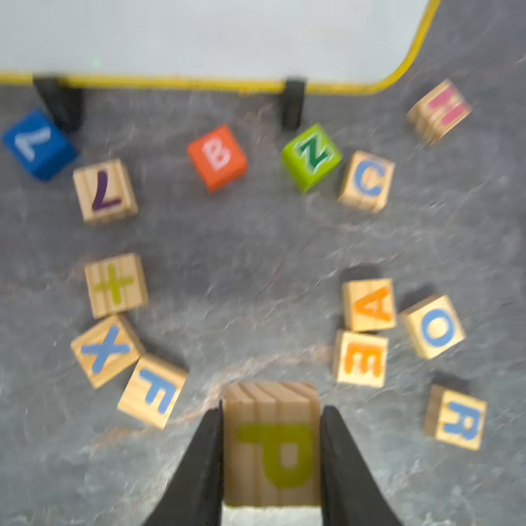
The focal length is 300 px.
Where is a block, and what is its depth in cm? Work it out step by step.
Location: (36, 141)
Edge pixels: (19, 162), (58, 129)
Size in pixels = sqrt((58 - 19)^2 + (162 - 129)^2) = 51 px
True size ≈ 3.0 cm
Depth = focal length * true size / size in pixels = 300 * 3.0 / 51 = 17.6 cm
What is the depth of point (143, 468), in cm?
18.3
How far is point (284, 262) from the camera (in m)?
0.205
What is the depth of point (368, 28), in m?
0.174
